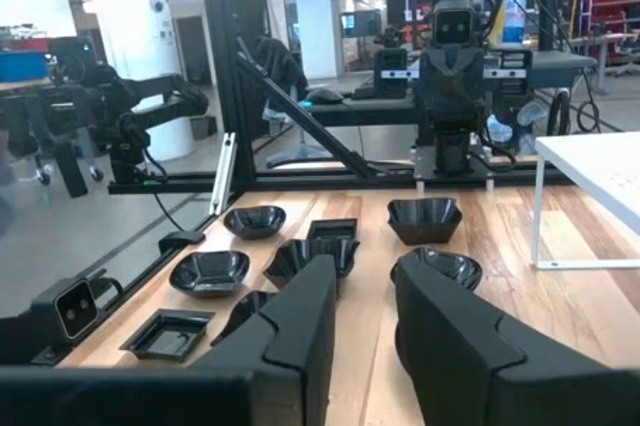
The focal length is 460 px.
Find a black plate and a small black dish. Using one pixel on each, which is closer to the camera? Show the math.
Black plate: pixel (255, 222), depth ≈ 63.8 cm
Small black dish: pixel (207, 276), depth ≈ 51.2 cm
Compare the depths: 51.2 < 63.8
Answer: small black dish
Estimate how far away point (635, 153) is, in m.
0.37
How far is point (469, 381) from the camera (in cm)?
6.7
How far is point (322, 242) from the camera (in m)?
0.51
